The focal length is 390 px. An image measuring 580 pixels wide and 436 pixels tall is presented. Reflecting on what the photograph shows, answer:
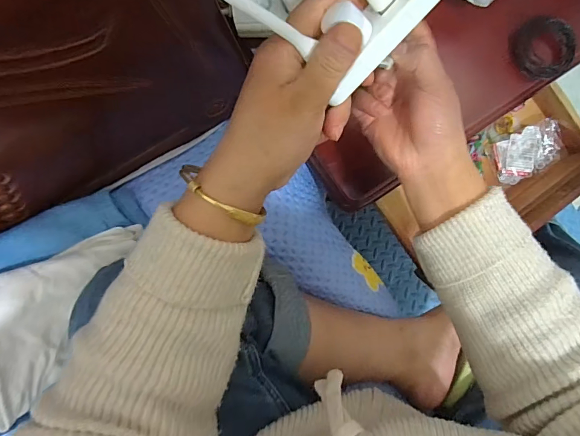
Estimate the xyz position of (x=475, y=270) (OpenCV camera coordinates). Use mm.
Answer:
(137, 37, 277)

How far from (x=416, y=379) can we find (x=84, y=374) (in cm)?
36.1

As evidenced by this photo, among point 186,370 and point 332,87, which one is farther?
point 186,370

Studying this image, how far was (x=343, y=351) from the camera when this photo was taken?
17.37 inches

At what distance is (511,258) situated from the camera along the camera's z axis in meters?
0.268

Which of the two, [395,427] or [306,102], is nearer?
[306,102]

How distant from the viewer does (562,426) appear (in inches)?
9.56

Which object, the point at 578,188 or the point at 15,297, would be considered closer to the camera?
the point at 15,297

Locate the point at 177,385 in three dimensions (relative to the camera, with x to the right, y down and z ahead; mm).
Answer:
(-66, 100, 266)

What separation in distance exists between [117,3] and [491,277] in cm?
33.0

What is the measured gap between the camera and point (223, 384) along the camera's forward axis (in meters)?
0.302

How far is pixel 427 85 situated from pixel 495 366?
8.17 inches

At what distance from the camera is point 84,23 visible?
0.902 feet

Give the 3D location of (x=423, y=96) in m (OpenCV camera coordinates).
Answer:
(0.096, -0.086, 0.259)

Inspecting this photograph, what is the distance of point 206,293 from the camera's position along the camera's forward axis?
0.842ft

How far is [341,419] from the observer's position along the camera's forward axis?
0.240m

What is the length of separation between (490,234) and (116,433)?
0.883 ft

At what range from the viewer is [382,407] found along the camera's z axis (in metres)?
0.387

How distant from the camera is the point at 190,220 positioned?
24.5 cm

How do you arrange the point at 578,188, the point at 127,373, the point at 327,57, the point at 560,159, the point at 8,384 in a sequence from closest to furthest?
the point at 327,57, the point at 127,373, the point at 8,384, the point at 578,188, the point at 560,159

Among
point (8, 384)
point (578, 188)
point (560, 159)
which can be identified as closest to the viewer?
point (8, 384)

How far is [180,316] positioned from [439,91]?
224 millimetres

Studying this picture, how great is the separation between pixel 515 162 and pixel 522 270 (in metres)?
0.442
